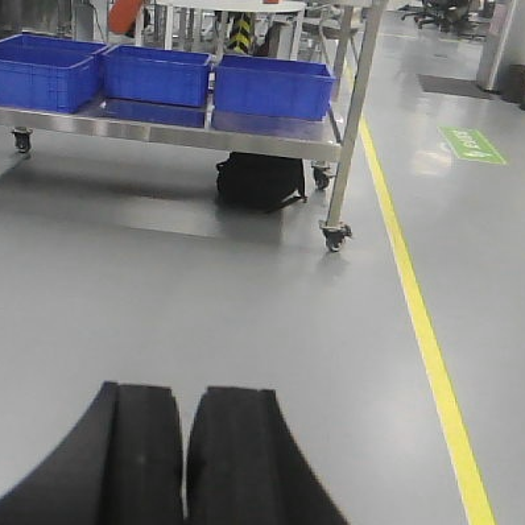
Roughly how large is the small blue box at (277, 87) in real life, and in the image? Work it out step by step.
True span ≈ 42.7 cm
Edge pixels: (215, 82), (329, 92)
Span in pixels = sqrt((329 - 215)^2 + (92 - 82)^2) = 114 px
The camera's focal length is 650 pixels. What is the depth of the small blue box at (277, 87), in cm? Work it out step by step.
Depth = focal length * true span / span in pixels = 650 * 42.7 / 114 = 243.5 cm
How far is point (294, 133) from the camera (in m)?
2.29
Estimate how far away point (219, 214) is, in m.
2.59
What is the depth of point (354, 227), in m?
2.58
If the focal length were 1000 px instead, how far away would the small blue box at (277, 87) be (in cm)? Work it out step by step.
Depth = focal length * true span / span in pixels = 1000 * 42.7 / 114 = 374.6 cm
